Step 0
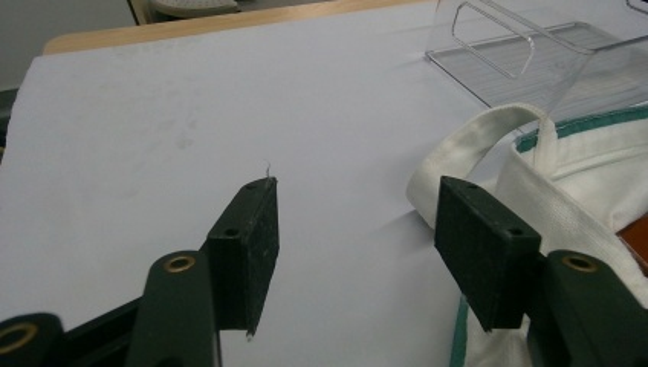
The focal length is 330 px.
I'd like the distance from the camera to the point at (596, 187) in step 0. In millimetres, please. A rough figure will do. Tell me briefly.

Estimated at 201 millimetres.

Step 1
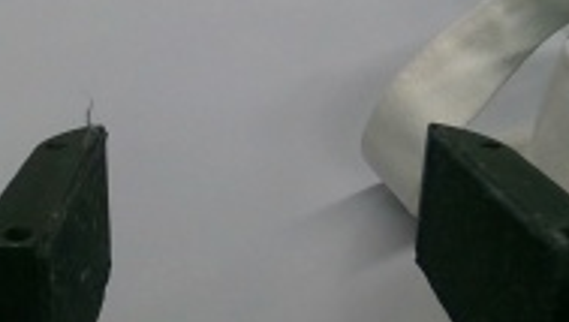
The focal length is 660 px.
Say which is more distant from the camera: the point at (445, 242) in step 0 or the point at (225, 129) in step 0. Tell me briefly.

Looks like the point at (225, 129) in step 0.

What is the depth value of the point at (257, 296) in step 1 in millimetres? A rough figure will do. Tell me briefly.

Roughly 191 millimetres from the viewpoint.

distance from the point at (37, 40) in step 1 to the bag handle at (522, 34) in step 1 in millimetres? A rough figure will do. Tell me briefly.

About 173 millimetres.

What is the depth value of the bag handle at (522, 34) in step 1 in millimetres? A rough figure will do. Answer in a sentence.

It's about 188 millimetres away.

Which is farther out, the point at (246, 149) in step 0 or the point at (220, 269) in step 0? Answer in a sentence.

The point at (246, 149) in step 0 is further away.

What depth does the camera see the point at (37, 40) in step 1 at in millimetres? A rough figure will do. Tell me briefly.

247 millimetres from the camera.

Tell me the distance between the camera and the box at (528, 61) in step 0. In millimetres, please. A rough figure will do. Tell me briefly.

Roughly 252 millimetres.

